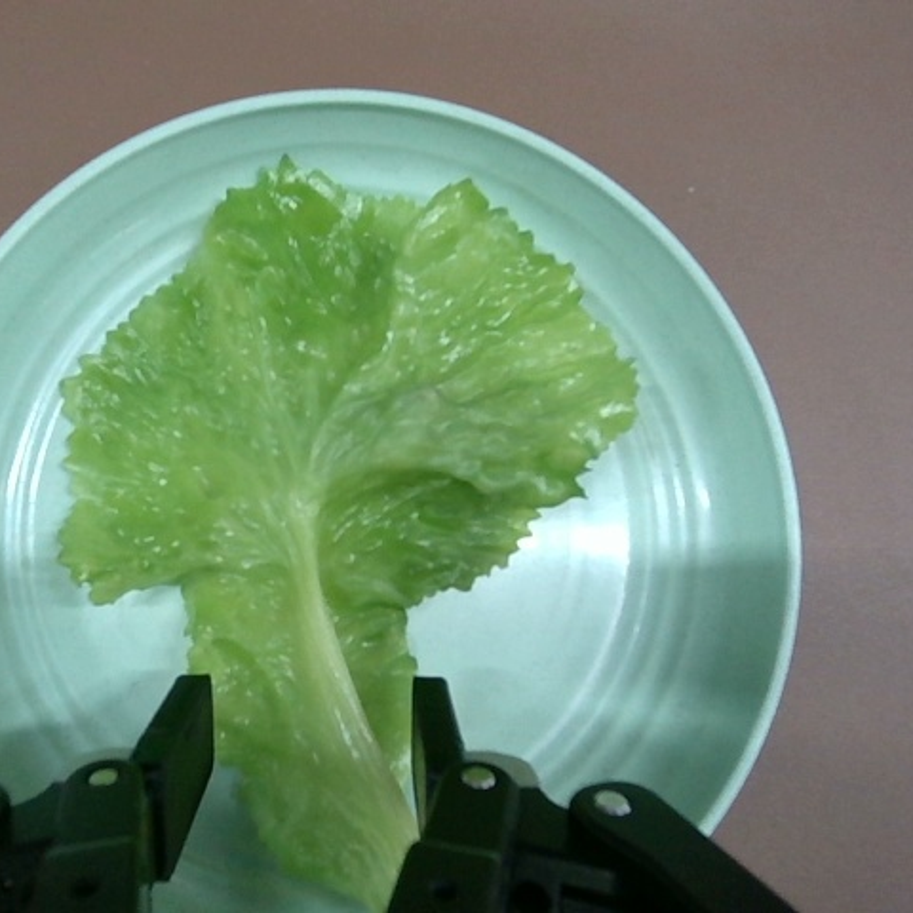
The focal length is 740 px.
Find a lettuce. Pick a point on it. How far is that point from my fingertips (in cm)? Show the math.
Where the fingertips would meet: at (309, 743), depth: about 16.4 cm
Lettuce: at (330, 478), depth: about 15.8 cm
Ahead = object depth - fingertip depth = 15.8 - 16.4 = -0.6 cm
Right of the fingertips: about 0.5 cm
Down from the fingertips: about -5.9 cm
Distance = sqrt(ahead^2 + right^2 + down^2) = sqrt((-0.6)^2 + 0.5^2 + (-5.9)^2) = 6.0 cm
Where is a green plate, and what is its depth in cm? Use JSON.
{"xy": [693, 571], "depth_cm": 18.0}
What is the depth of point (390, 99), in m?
0.171
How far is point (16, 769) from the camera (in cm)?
14.7
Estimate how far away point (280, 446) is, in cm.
16.1
